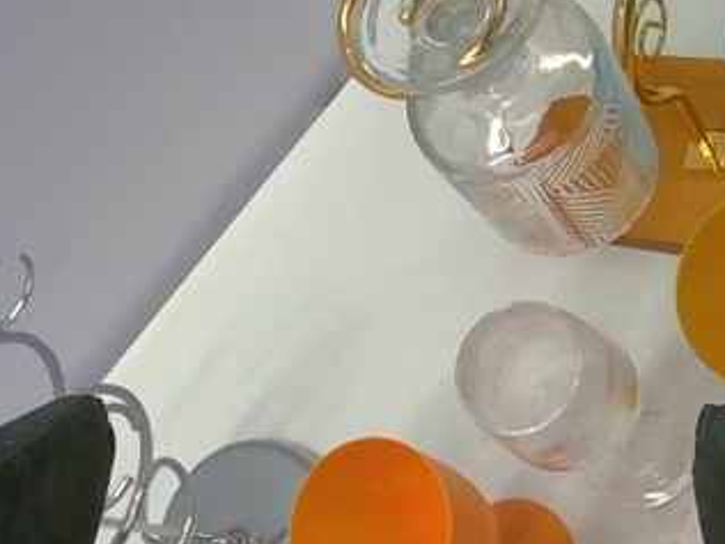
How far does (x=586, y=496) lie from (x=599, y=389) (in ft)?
0.573

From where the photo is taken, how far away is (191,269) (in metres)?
0.785

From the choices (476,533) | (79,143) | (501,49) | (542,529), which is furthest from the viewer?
(79,143)

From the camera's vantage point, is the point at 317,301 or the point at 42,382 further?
the point at 42,382

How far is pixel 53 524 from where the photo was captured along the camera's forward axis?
12.9cm

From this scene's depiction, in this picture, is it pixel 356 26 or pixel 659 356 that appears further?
pixel 659 356

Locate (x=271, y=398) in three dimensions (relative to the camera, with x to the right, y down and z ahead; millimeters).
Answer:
(-61, 88, 697)

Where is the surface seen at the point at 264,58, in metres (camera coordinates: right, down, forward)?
(-0.068, -0.152, 0.723)

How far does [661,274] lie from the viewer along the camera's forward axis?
57.7 centimetres

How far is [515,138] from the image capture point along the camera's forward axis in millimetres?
295

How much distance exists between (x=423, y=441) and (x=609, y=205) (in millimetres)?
326

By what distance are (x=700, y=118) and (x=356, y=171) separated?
0.253 meters

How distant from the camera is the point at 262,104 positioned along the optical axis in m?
0.745

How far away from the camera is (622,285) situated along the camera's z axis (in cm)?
58.8

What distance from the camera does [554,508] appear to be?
562 mm

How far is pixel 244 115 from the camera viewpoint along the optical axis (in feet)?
2.436

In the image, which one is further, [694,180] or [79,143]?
[79,143]

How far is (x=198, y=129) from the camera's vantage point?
2.378 ft

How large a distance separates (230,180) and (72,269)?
0.134 metres

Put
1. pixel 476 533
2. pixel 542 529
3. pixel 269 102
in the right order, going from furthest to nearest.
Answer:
pixel 269 102
pixel 542 529
pixel 476 533

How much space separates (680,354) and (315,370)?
25.1cm

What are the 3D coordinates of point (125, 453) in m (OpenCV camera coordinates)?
(-0.176, 0.136, 0.753)

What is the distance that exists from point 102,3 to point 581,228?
0.406 metres
